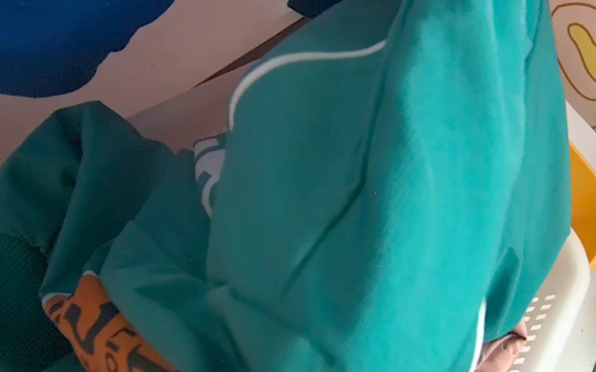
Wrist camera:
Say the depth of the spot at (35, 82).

approximately 255 mm

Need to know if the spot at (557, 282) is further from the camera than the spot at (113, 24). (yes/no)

yes

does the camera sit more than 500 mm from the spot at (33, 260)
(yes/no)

no

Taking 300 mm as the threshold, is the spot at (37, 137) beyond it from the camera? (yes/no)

no

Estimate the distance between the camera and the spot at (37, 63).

approximately 244 mm

